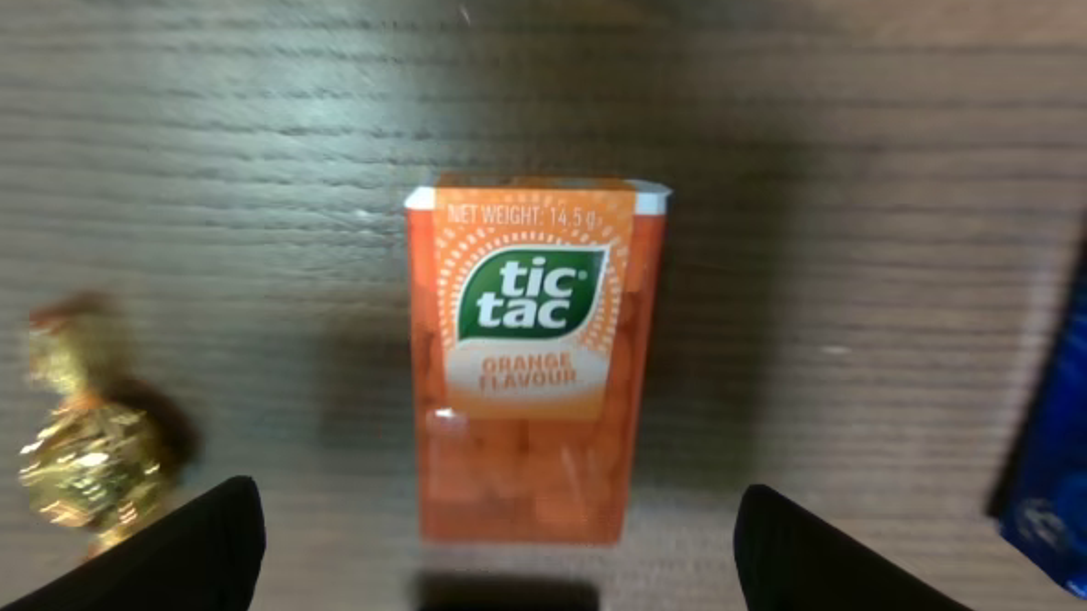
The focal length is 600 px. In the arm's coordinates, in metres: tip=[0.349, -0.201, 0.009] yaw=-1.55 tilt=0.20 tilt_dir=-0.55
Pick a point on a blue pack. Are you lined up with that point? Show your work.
Blue pack: pixel (1049, 465)
Where the gripper would land: (486, 498)
Gap right in the picture ≈ 0.107 m
Gap up in the picture ≈ 0.000 m
Picture right, in the arm's axes = (cos(yaw), sin(yaw)) = (cos(-1.55), sin(-1.55)) = (0.021, -1.000)
Picture up, in the arm's axes = (-sin(yaw), cos(yaw)) = (1.000, 0.021)
Move = gap right × picture right + gap up × picture up = 0.107 × (0.021, -1.000) + 0.000 × (1.000, 0.021) = (0.002, -0.107) m
Goal = tip + move = (0.349, -0.201) + (0.002, -0.107) = (0.351, -0.308) m
Distance to move = √(0.002² + (-0.107)²) = 0.107 m
Lined up (within 0.02 m)? 0.107 ≥ 0.02, so no
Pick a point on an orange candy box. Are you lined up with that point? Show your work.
Orange candy box: pixel (537, 366)
Where the gripper would land: (486, 498)
Gap right in the picture ≈ 0.008 m
Gap up in the picture ≈ 0.026 m
Picture right, in the arm's axes = (cos(yaw), sin(yaw)) = (cos(-1.55), sin(-1.55)) = (0.021, -1.000)
Picture up, in the arm's axes = (-sin(yaw), cos(yaw)) = (1.000, 0.021)
Move = gap right × picture right + gap up × picture up = 0.008 × (0.021, -1.000) + 0.026 × (1.000, 0.021) = (0.026, -0.007) m
Goal = tip + move = (0.349, -0.201) + (0.026, -0.007) = (0.375, -0.208) m
Distance to move = √(0.026² + (-0.007)²) = 0.027 m
Lined up (within 0.02 m)? 0.027 ≥ 0.02, so no
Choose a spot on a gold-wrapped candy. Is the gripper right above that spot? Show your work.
Gold-wrapped candy: pixel (87, 450)
Where the gripper would land: (486, 498)
Gap right in the picture ≈ -0.067 m
Gap up in the picture ≈ 0.009 m
Picture right, in the arm's axes = (cos(yaw), sin(yaw)) = (cos(-1.55), sin(-1.55)) = (0.021, -1.000)
Picture up, in the arm's axes = (-sin(yaw), cos(yaw)) = (1.000, 0.021)
Move = gap right × picture right + gap up × picture up = -0.067 × (0.021, -1.000) + 0.009 × (1.000, 0.021) = (0.008, 0.067) m
Goal = tip + move = (0.349, -0.201) + (0.008, 0.067) = (0.357, -0.134) m
Distance to move = √(0.008² + 0.067²) = 0.067 m
Lined up (within 0.02 m)? 0.067 ≥ 0.02, so no
